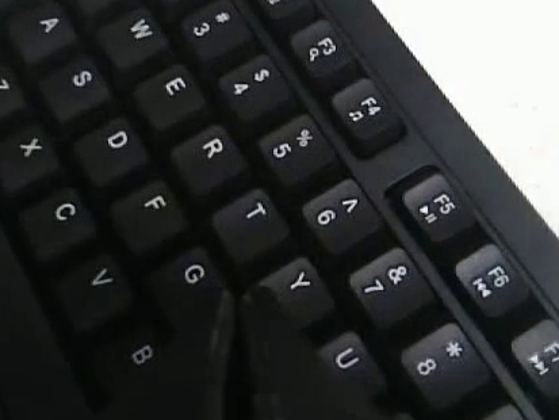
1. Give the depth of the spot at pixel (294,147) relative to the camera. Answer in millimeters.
about 158 millimeters
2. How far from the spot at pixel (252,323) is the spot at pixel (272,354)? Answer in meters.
about 0.010 meters
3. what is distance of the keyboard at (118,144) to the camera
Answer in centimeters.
about 15.8 centimeters
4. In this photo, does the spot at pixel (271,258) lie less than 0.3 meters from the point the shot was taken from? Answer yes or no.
yes
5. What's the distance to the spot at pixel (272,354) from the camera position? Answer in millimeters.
about 91 millimeters
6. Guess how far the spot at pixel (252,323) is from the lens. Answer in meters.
about 0.101 meters
